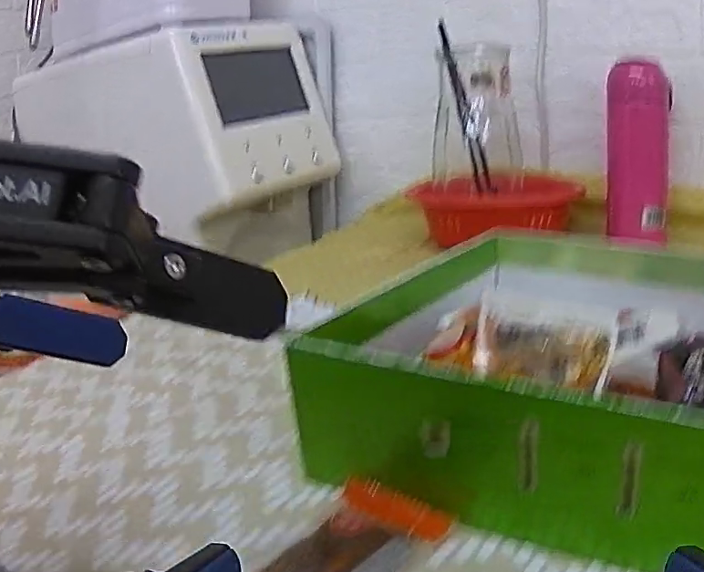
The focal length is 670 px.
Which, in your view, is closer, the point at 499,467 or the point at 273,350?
the point at 499,467

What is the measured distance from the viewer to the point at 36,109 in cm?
89.2

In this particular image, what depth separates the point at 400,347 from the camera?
34.9 centimetres

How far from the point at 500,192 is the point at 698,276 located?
338mm

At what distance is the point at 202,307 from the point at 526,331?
0.16m

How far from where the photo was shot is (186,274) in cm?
14.5

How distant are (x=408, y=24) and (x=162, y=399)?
0.59m

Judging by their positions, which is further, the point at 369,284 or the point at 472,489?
the point at 369,284

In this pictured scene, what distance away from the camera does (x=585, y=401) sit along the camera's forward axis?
201 mm

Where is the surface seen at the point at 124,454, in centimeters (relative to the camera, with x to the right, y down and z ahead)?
(-12.2, 8.5, 33.9)

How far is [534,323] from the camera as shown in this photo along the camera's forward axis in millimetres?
279

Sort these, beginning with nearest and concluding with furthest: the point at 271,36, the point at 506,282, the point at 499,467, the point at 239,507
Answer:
the point at 499,467
the point at 239,507
the point at 506,282
the point at 271,36

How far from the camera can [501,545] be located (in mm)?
237

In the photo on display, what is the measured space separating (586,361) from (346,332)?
0.11 meters

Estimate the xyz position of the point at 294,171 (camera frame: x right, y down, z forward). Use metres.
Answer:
(-0.071, -0.138, 0.811)

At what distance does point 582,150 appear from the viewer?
0.72 meters

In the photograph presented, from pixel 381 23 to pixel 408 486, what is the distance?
700 millimetres

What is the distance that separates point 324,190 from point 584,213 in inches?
14.07

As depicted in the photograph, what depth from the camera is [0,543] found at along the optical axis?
10.56 inches

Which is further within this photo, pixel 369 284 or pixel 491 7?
pixel 491 7

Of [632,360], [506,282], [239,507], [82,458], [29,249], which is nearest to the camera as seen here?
[29,249]

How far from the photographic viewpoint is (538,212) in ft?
2.02

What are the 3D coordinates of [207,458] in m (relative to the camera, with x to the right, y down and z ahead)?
(-0.074, 0.084, 0.327)
